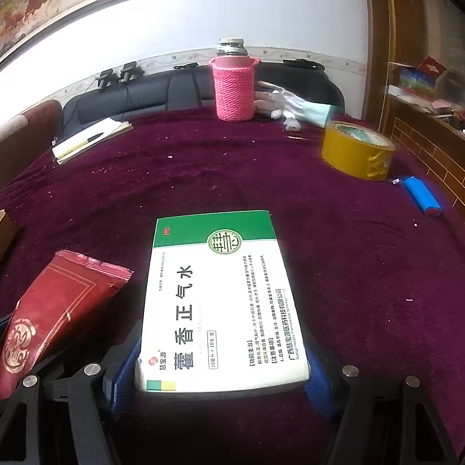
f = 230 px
Question: need width of the medicine box seen at (223, 299)
(Unit: inches)
Answer: About 2.7 inches

Question: How far away does the medicine box seen at (223, 299) sit from the point where this was shot, in inches?
Answer: About 4.0 inches

